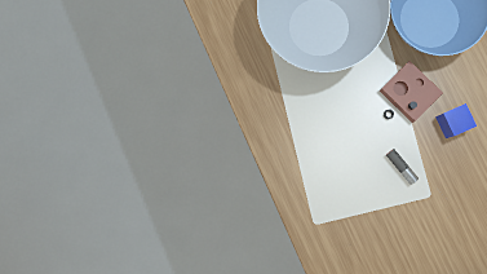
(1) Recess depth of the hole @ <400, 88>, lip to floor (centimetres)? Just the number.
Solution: 1.2
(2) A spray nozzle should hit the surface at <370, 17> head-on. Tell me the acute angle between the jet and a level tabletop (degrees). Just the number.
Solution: 31
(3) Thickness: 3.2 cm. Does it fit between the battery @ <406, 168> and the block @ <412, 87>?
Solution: Yes
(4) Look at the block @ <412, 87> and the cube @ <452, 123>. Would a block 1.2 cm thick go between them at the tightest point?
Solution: Yes
